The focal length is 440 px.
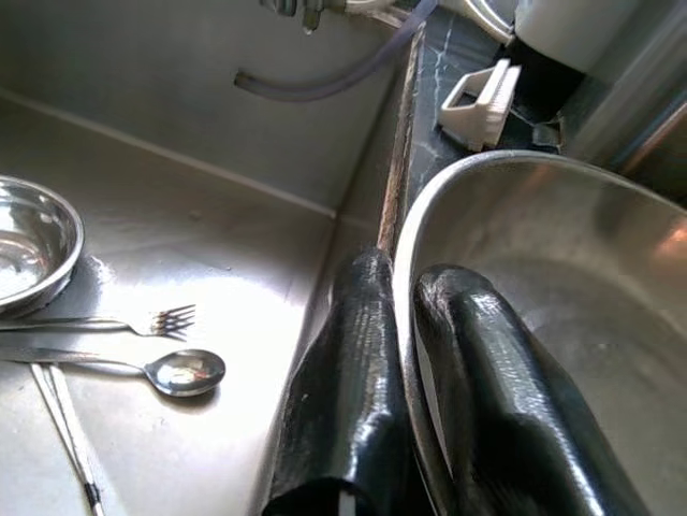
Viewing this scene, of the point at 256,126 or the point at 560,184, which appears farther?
the point at 256,126

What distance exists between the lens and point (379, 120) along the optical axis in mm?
371

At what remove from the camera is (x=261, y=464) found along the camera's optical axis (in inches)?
12.69

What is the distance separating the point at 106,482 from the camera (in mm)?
288

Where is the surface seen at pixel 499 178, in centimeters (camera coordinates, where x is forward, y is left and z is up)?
(14.9, -5.5, 2.4)

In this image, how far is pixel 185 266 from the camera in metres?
0.42

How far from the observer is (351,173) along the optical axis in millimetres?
460

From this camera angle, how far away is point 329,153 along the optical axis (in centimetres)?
46.4

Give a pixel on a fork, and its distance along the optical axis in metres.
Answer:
[115,324], 0.362 metres

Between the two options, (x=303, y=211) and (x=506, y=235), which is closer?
(x=506, y=235)

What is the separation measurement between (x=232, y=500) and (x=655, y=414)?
27.2cm

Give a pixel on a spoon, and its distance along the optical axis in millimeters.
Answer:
(173, 371), 348 millimeters

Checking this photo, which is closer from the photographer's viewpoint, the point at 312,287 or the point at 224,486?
the point at 224,486

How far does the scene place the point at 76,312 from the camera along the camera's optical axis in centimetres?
35.8

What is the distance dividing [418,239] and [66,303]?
1.185 ft

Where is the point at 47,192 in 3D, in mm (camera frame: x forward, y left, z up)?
(375, 259, 49)

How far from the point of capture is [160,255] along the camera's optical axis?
0.42 meters

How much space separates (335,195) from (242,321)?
0.608 ft

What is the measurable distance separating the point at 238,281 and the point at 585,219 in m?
0.32
